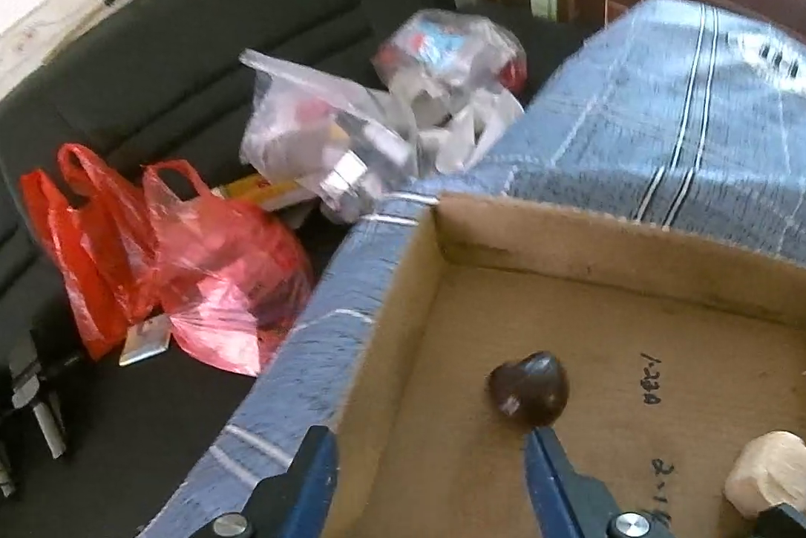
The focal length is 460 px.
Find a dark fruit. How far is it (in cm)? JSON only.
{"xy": [529, 391], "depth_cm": 15.1}
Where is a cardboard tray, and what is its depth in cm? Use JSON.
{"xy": [755, 343], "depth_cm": 17.2}
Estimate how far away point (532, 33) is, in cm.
86.9
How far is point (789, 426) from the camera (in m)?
0.149
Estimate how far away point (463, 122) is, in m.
0.698
